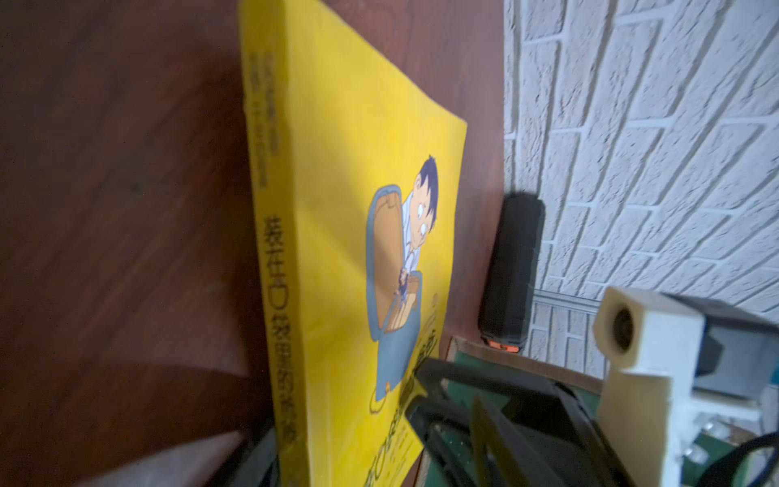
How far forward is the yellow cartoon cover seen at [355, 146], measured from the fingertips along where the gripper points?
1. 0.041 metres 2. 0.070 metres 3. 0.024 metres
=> 3
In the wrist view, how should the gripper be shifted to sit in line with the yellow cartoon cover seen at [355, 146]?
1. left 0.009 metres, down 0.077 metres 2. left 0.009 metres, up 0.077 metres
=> 2
